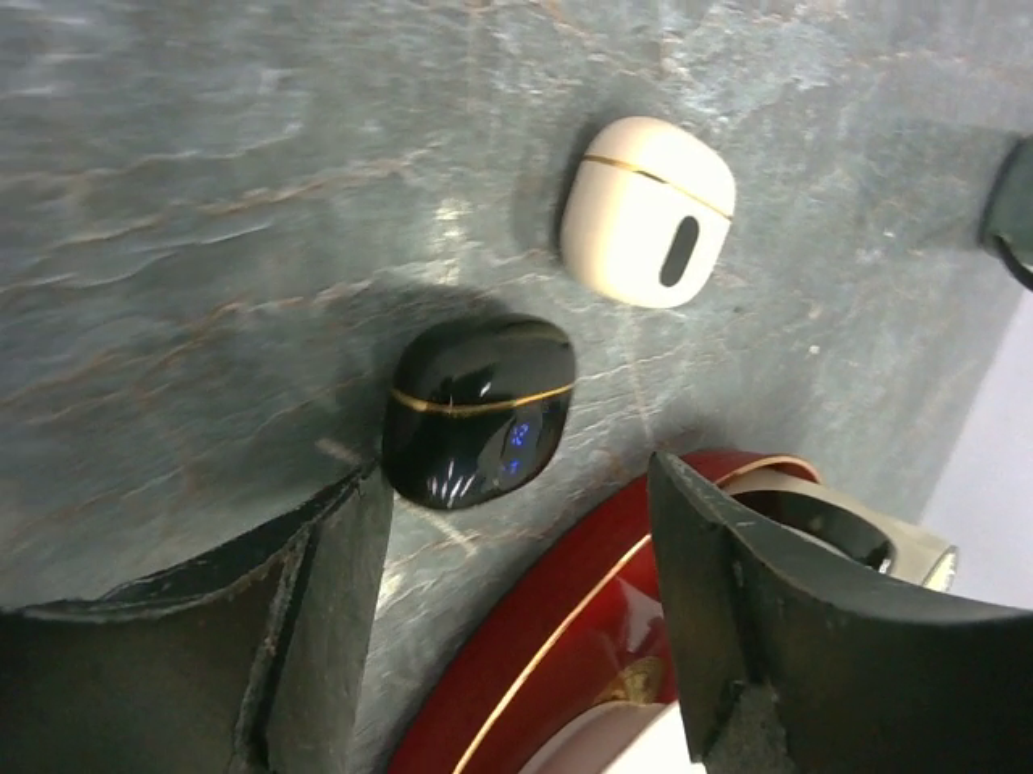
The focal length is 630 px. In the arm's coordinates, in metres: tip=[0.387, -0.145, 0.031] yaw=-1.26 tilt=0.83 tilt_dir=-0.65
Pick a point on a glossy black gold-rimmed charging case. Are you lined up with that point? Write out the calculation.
Glossy black gold-rimmed charging case: pixel (481, 387)
Where the gripper would land if it went straight down: (518, 468)
Offset right in the image ≈ -0.012 m
Offset up in the image ≈ 0.026 m
Image right, in the arm's axes = (cos(yaw), sin(yaw)) = (cos(-1.26), sin(-1.26)) = (0.306, -0.952)
Image up, in the arm's axes = (-sin(yaw), cos(yaw)) = (0.952, 0.306)
Move = offset right × image right + offset up × image up = -0.012 × (0.306, -0.952) + 0.026 × (0.952, 0.306) = (0.021, 0.019) m
Target = tip + move = (0.387, -0.145) + (0.021, 0.019) = (0.408, -0.126) m
Length of the move = √(0.021² + 0.019²) = 0.028 m
Lined up (within 0.02 m)? 0.028 ≥ 0.02, so no
